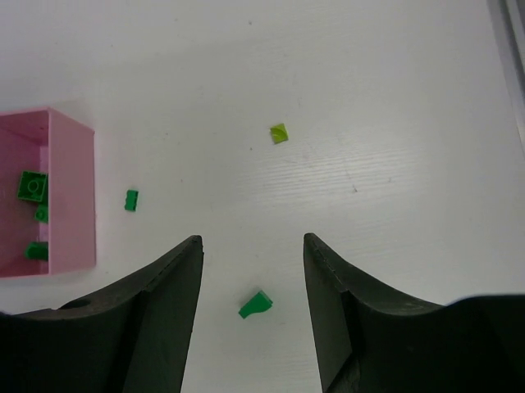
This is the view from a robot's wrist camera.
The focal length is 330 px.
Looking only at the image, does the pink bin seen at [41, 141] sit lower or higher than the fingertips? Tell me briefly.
The pink bin seen at [41, 141] is higher in the image.
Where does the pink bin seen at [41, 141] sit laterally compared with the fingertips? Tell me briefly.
About 261 mm left, I think.
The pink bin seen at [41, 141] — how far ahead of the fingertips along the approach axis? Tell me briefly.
About 220 mm along the axis.
